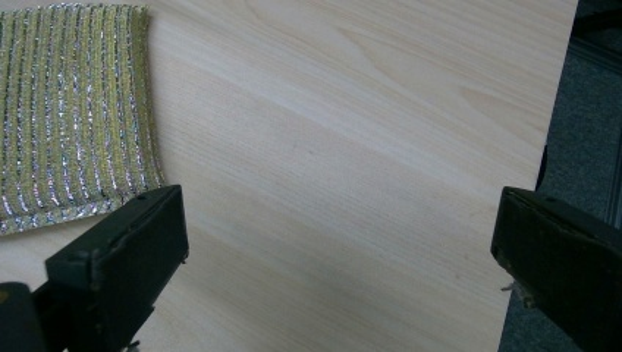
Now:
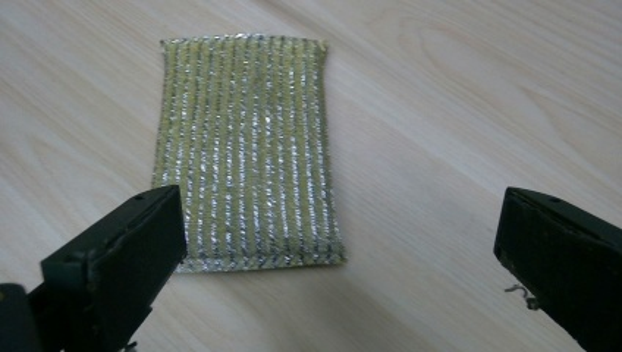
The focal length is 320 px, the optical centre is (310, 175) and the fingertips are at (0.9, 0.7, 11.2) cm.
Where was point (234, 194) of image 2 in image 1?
[40, 149]
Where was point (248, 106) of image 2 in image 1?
[54, 66]
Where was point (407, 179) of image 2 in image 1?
[231, 119]
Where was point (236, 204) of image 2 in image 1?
[43, 158]
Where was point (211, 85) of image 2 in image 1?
[14, 52]
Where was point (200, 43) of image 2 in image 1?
[4, 14]
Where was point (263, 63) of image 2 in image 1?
[70, 27]
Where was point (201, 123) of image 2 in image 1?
[4, 88]
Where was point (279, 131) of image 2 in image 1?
[88, 87]
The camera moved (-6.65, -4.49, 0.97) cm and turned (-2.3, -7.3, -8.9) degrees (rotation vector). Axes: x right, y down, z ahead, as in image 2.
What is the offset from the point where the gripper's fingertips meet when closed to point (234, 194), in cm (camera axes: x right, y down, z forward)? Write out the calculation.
In image 1: (40, 149)
Lens distortion: small
With the camera's turn undone = (40, 149) rotated by (2.3, 7.3, 8.9) degrees = (109, 104)
Parallax in x = 109 − 234 = -125 px
Pixels from centre = 109 − 310 = -201 px
Depth = (focal length × move right − pixels from centre × move ahead) ÷ parallax = (320 × (-6.65) − (-201) × 0.97) ÷ (-125) = (-2128 − (-194.97)) ÷ (-125) = -1933.03 ÷ (-125) = 15.5 cm
Right of the camera = (x − centre x) × depth ÷ focal length = (234 − 310) × 15.5 ÷ 320 = -3.7 cm
Down from the camera = (y − centre y) × depth ÷ focal length = (194 − 175) × 15.5 ÷ 320 = 0.9 cm
Offset = (right, down, depth) − fingertips = (-3.7, 0.9, 15.5) − (0.9, 0.7, 11.2) = (-4.6, 0.2, 4.3) cm
Between the fingers? no
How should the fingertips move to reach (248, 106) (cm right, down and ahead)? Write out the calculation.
In image 1: (54, 66)
Lens distortion: small
With the camera's turn undone = (54, 66) rotated by (2.3, 7.3, 8.9) degrees = (130, 28)
Parallax in x = 130 − 248 = -118 px
Pixels from centre = 130 − 310 = -180 px
Depth = (focal length × move right − pixels from centre × move ahead) ÷ parallax = (320 × (-6.65) − (-180) × 0.97) ÷ (-118) = (-2128 − (-174.6)) ÷ (-118) = -1953.4 ÷ (-118) = 16.6 cm
Right of the camera = (x − centre x) × depth ÷ focal length = (248 − 310) × 16.6 ÷ 320 = -3.2 cm
Down from the camera = (y − centre y) × depth ÷ focal length = (106 − 175) × 16.6 ÷ 320 = -3.6 cm
Offset = (right, down, depth) − fingertips = (-3.2, -3.6, 16.6) − (0.9, 0.7, 11.2) = (-4.1, -4.3, 5.4) cm
Between the fingers? no
